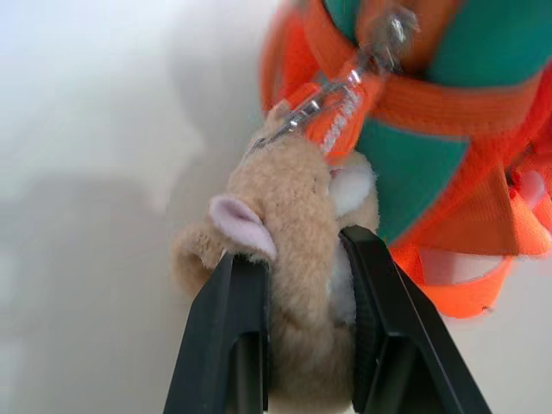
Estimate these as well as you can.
point 197,333–the beige plush charm at 293,260 distance:
2.3 cm
the beige plush charm at 293,260 range from camera:
7.0 cm
point 366,267 camera distance:
7.0 cm
nearest to cam (point 443,230|point 316,96):
Point 316,96
distance camera to point 376,323:
6.1 cm
